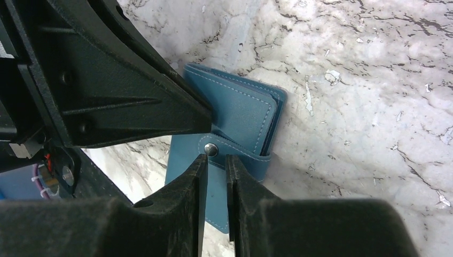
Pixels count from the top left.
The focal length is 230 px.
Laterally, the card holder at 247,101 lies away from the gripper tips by 0.7 inches right.
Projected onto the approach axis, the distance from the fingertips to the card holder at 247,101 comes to 0.8 inches.
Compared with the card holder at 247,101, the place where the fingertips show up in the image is lower.
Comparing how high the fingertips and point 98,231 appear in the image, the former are higher.
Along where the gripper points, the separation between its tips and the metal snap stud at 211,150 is 0.4 inches.
